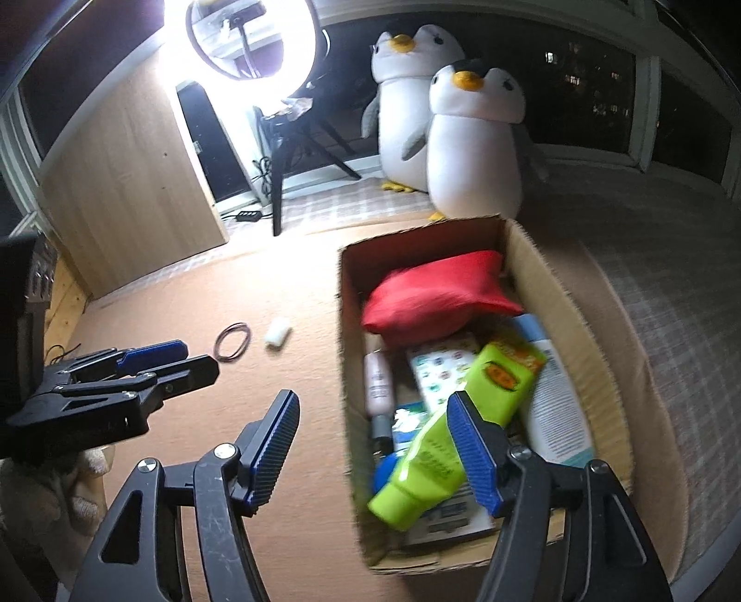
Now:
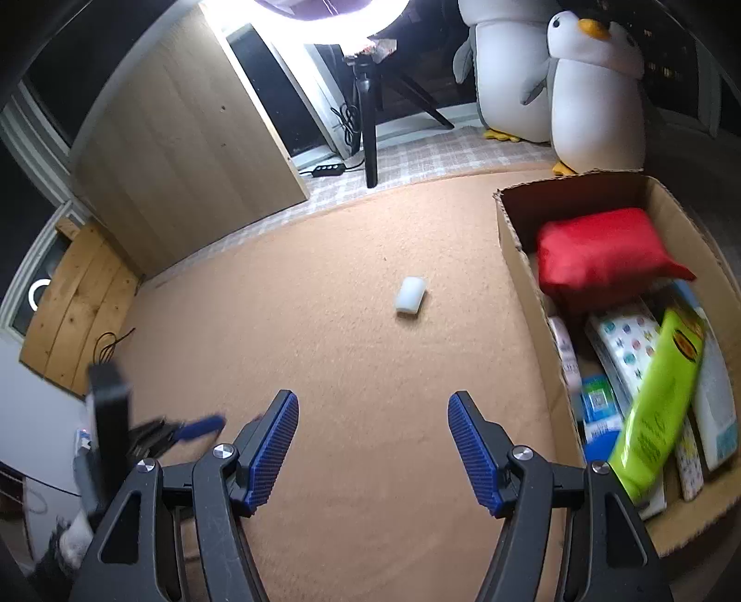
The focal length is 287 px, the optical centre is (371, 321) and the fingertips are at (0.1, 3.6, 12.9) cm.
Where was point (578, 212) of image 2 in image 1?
[429, 258]
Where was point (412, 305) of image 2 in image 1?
[277, 340]
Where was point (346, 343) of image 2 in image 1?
[229, 368]
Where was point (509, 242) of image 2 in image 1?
[347, 289]
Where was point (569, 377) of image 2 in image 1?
[374, 401]
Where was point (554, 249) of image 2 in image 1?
[378, 294]
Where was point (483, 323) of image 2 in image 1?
[328, 356]
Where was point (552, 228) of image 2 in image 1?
[392, 274]
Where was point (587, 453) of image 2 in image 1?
[383, 466]
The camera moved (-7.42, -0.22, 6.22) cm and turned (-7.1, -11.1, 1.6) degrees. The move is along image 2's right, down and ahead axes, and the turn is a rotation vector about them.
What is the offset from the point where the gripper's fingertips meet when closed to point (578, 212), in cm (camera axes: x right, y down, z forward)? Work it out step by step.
Same point in image 1: (429, 258)
Lens distortion: too large to triangulate
Depth ≈ 18.4 cm
Right of the camera ≈ 17.7 cm
Down from the camera ≈ -9.3 cm
From the fingertips = (right, down, depth) - fingertips = (17.7, -9.3, 18.4) - (0.1, 3.6, 12.9) = (17.6, -12.9, 5.5) cm
Would closing now pinch that exact spot? no
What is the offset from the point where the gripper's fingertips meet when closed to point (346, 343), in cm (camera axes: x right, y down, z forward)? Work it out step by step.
Same point in image 1: (229, 368)
Lens distortion: too large to triangulate
Depth ≈ 24.9 cm
Right of the camera = (x - centre x) × depth / focal length = (346 - 371) × 24.9 / 287 = -2.2 cm
Down from the camera = (y - centre y) × depth / focal length = (343 - 321) × 24.9 / 287 = 1.9 cm
From the fingertips = (right, down, depth) - fingertips = (-2.2, 1.9, 24.9) - (0.1, 3.6, 12.9) = (-2.3, -1.7, 12.0) cm
Would closing now pinch that exact spot? no
